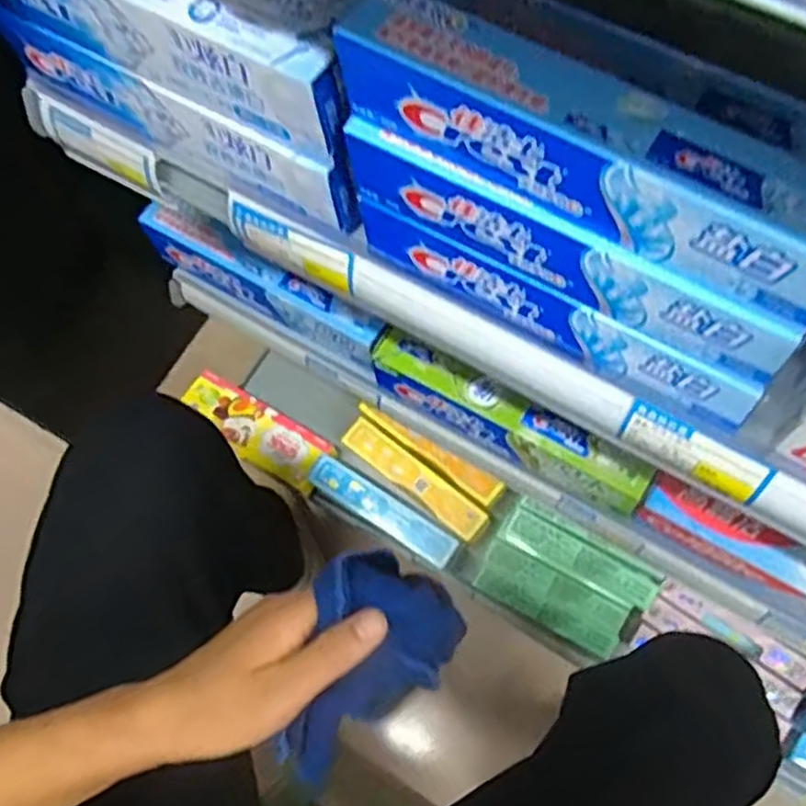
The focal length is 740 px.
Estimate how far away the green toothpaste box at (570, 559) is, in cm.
69.0
